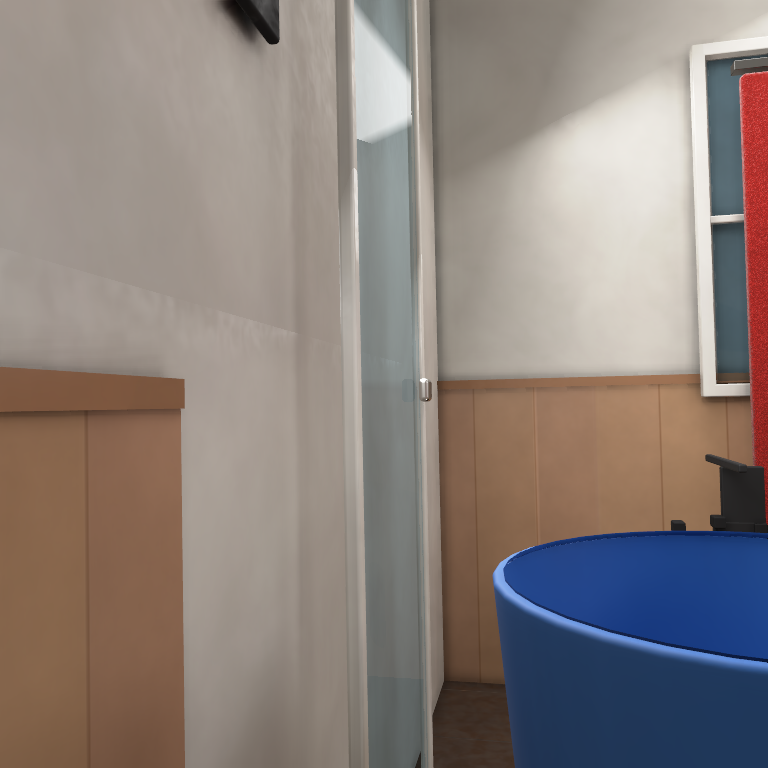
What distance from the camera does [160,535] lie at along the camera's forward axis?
613 mm

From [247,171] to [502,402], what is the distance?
1.69m

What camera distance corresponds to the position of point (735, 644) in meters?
0.54

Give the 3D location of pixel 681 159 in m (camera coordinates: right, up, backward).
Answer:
(0.975, 0.736, -2.337)

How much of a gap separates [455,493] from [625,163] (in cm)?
124.5

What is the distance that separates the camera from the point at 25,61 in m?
0.49

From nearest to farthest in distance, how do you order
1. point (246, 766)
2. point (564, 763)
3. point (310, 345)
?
point (564, 763) < point (246, 766) < point (310, 345)

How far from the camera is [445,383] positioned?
96.74 inches

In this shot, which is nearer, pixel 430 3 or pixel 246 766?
pixel 246 766

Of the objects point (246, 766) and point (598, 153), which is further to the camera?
point (598, 153)

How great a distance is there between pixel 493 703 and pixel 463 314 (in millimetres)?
1269

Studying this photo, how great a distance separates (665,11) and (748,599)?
2382 mm

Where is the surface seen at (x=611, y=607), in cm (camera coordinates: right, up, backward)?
(17.5, -17.2, -54.8)

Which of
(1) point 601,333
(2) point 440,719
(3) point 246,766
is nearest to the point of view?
(3) point 246,766

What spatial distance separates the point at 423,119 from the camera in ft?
7.58

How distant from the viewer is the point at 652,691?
0.985 feet

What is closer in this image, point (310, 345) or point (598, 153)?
point (310, 345)

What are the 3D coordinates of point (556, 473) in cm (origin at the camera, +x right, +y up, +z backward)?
(57.5, -29.8, -237.8)

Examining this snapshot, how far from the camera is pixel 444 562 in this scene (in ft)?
8.03

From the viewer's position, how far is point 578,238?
7.873ft

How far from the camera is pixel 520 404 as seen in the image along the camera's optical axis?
94.81 inches

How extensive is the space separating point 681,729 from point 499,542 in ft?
7.12

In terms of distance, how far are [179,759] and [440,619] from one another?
1.85 meters
